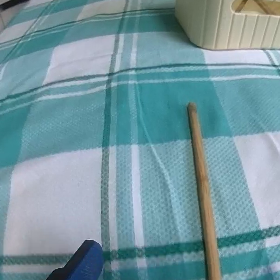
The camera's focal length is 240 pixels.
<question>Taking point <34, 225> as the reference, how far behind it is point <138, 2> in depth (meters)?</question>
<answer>approximately 0.218 m</answer>
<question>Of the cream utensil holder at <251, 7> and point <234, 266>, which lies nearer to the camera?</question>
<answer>point <234, 266></answer>
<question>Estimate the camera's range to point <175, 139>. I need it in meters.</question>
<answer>approximately 0.176 m</answer>
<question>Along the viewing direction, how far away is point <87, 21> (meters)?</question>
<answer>approximately 0.336 m</answer>
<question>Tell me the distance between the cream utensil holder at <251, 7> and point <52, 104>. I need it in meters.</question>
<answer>approximately 0.219 m</answer>
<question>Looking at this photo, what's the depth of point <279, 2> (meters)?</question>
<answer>approximately 0.202 m</answer>
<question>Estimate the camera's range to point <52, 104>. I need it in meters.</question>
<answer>approximately 0.219 m</answer>
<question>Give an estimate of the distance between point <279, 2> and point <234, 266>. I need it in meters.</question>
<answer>approximately 0.258 m</answer>
